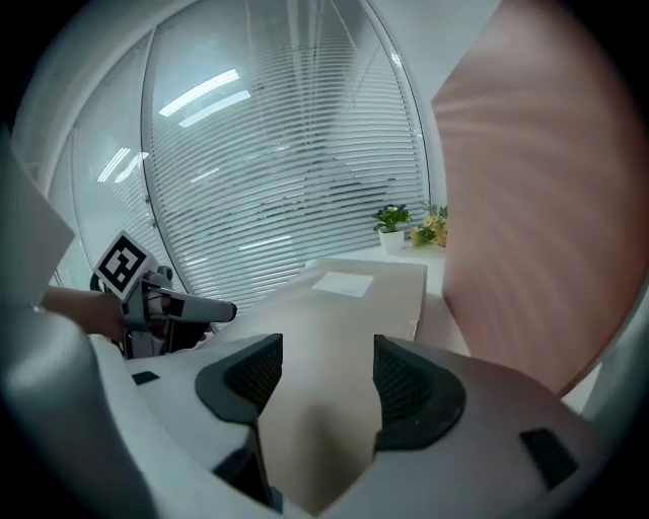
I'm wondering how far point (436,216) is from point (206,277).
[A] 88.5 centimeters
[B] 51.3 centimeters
[A] 88.5 centimeters
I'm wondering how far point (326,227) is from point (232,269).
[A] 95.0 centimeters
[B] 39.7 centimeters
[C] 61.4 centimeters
[B] 39.7 centimeters
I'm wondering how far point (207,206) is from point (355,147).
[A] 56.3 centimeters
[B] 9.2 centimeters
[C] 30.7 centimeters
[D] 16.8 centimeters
[A] 56.3 centimeters
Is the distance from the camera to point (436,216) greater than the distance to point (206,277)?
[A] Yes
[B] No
[B] No
